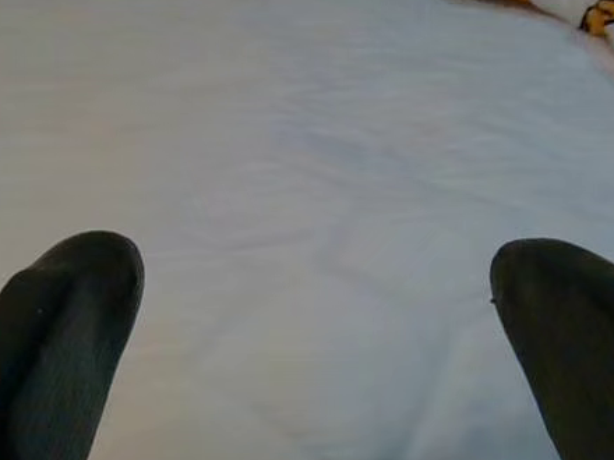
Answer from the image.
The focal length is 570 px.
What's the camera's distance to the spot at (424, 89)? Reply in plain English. Depth: 22.1 inches.
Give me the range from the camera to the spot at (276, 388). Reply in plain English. The camera is 11.8 inches from the spot at (276, 388).
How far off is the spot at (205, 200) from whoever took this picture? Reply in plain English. Somewhere near 16.6 inches.
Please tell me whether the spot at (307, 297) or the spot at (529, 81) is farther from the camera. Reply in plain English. the spot at (529, 81)
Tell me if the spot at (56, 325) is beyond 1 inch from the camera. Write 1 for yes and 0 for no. 1
